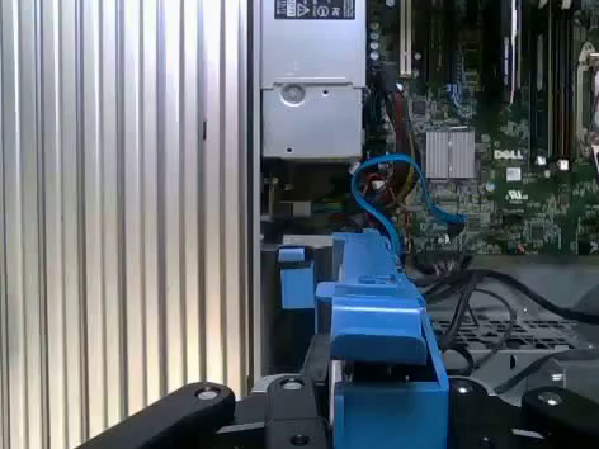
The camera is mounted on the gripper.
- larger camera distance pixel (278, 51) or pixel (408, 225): Pixel (408, 225)
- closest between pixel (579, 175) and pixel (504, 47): Pixel (504, 47)
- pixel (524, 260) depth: 465 millimeters
